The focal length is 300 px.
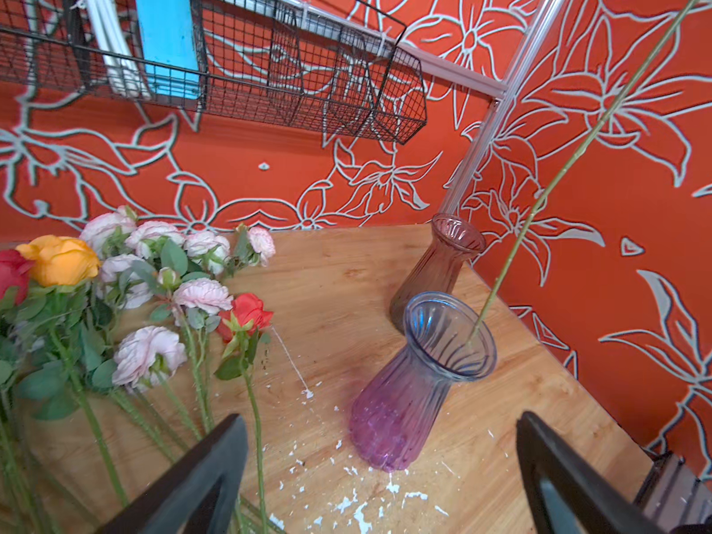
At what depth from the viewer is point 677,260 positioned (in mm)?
517

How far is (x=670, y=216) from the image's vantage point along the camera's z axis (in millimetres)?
519

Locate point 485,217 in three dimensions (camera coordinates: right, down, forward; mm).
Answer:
(391, -139, 864)

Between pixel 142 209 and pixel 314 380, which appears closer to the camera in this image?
pixel 314 380

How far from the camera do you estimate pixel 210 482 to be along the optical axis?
0.085 metres

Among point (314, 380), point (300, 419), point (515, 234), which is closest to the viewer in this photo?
point (300, 419)

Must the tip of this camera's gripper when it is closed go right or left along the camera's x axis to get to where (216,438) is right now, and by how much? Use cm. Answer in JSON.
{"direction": "left", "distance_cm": 4.6}

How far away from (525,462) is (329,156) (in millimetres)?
655

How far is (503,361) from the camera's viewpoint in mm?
605

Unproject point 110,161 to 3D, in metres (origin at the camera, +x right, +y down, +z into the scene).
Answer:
(-0.385, -0.157, 0.498)

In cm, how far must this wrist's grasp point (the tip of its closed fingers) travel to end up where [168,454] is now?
36.1

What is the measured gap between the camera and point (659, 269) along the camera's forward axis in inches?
21.32

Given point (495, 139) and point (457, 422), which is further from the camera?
point (495, 139)

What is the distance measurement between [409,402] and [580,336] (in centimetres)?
59.3

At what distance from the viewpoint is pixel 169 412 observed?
0.388 metres

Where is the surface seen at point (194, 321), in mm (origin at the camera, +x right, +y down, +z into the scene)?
(-212, 66, 416)

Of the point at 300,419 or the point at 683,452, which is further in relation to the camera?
the point at 683,452

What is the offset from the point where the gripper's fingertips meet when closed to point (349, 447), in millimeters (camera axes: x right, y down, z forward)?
(-14, 178, 313)

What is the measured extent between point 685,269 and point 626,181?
18.8cm

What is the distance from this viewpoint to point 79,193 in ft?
1.667

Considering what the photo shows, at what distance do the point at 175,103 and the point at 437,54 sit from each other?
1.705 feet

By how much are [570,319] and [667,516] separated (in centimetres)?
35.0

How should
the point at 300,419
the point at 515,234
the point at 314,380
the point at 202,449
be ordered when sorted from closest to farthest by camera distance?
1. the point at 202,449
2. the point at 300,419
3. the point at 314,380
4. the point at 515,234

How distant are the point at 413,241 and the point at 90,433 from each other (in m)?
0.712

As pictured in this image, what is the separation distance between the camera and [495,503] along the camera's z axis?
405 mm

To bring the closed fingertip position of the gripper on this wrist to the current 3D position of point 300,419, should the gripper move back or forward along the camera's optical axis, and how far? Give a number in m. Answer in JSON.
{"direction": "forward", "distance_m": 0.324}

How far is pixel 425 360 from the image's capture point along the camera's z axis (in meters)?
0.275
